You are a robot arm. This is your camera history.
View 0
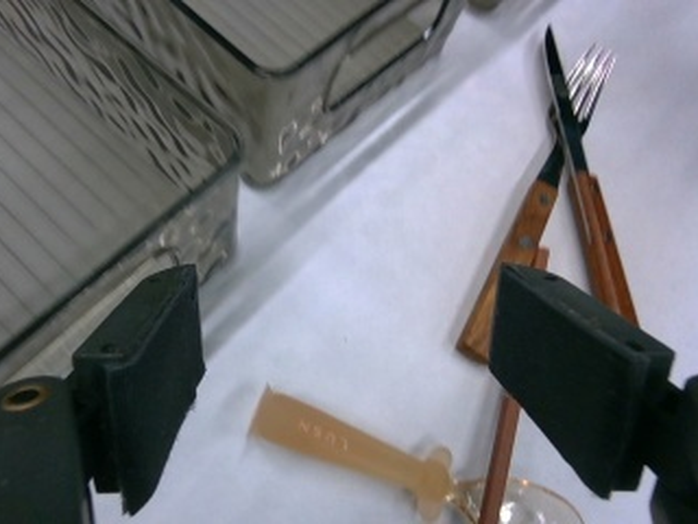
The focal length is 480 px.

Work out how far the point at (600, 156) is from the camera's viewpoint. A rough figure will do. 28 cm
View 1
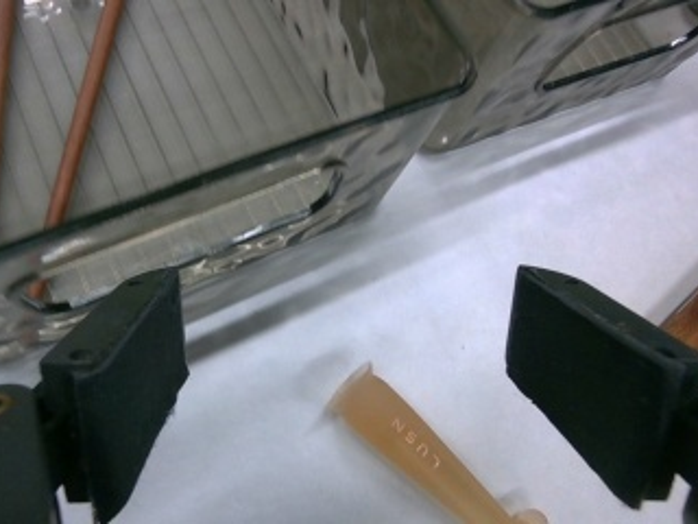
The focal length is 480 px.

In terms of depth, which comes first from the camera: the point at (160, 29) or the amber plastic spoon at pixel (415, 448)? The amber plastic spoon at pixel (415, 448)
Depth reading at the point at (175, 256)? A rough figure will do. 12 cm
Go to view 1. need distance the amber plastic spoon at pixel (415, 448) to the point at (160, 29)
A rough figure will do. 19 cm
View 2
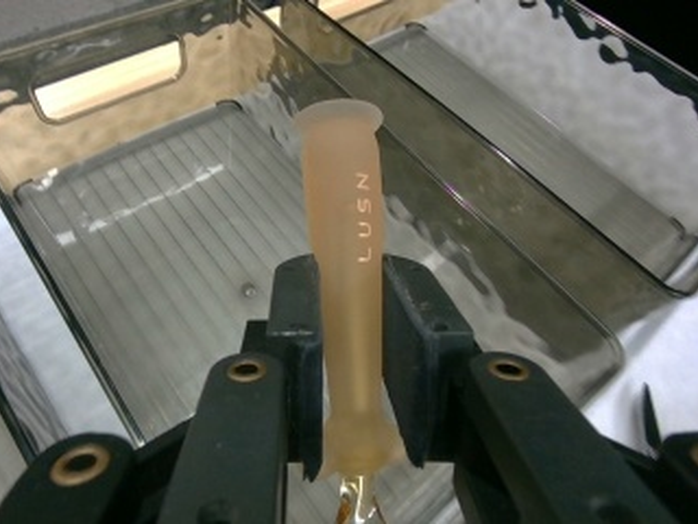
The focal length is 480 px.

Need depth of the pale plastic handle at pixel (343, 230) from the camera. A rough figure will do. 9 cm
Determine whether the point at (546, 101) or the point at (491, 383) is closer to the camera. The point at (491, 383)
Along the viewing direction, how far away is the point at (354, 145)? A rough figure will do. 10 cm
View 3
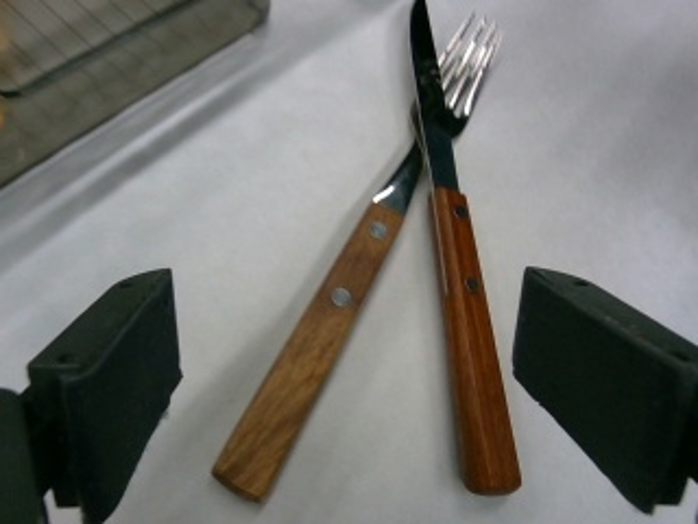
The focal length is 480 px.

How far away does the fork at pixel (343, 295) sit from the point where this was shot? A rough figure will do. 15 cm
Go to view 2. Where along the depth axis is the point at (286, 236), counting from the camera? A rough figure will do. 27 cm
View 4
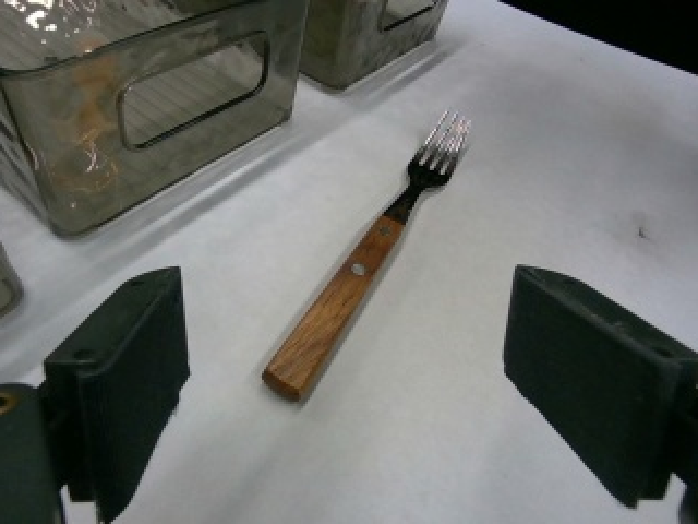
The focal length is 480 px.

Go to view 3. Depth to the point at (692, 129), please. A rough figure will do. 24 cm
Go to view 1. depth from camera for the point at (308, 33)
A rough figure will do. 19 cm
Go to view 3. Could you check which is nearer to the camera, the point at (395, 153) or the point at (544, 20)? The point at (395, 153)
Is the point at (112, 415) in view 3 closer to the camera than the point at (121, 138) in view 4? Yes
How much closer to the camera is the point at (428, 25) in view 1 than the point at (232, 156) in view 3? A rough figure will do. 4 cm
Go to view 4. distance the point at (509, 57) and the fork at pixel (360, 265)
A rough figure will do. 29 cm
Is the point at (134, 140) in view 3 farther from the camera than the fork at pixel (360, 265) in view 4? No
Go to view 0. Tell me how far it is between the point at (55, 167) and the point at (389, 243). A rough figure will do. 16 cm
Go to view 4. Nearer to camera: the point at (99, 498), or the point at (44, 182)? The point at (99, 498)
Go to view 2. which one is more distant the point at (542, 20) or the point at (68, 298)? The point at (542, 20)
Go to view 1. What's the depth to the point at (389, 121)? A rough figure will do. 11 cm
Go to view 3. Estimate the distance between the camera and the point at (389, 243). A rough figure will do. 16 cm
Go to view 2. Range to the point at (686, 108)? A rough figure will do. 29 cm
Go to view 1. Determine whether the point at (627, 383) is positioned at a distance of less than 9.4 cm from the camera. Yes
